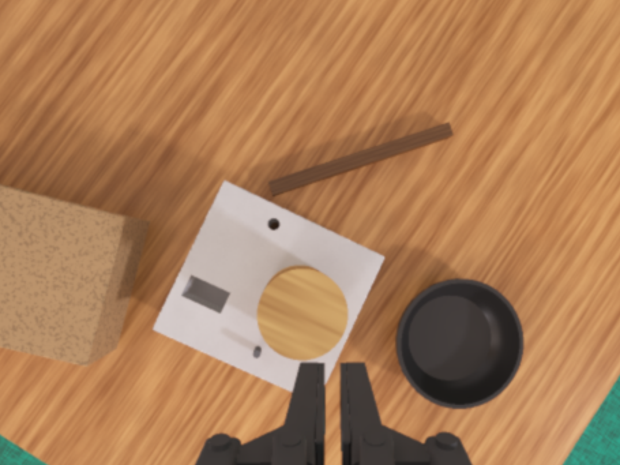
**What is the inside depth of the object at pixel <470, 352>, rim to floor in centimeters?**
roughly 2.2cm

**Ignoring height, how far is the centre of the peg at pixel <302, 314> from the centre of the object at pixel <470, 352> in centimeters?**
roughly 10.7cm

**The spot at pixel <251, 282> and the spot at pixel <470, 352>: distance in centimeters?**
roughly 15.9cm

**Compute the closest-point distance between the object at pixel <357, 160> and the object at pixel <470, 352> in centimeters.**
roughly 8.8cm

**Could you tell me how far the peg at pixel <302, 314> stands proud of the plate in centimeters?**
roughly 5.8cm

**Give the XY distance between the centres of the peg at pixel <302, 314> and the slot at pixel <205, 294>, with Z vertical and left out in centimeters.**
roughly 5.3cm

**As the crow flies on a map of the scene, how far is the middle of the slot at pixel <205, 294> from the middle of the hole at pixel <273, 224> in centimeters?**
roughly 5.5cm

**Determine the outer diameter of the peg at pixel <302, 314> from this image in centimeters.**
roughly 4.2cm

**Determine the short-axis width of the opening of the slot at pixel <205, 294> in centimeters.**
roughly 1.3cm

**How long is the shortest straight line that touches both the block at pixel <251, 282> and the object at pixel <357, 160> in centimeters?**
roughly 0.7cm

